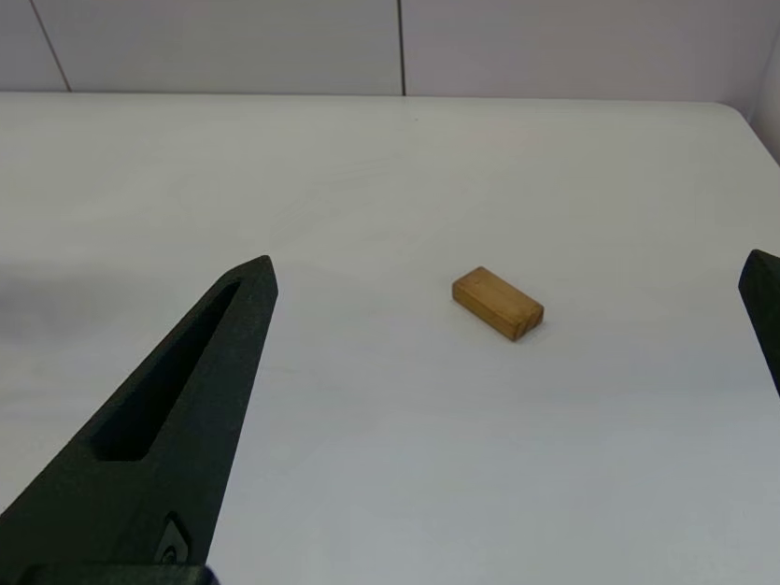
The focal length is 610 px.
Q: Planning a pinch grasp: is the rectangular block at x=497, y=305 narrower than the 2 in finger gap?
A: yes
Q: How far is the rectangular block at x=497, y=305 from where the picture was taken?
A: 396 mm
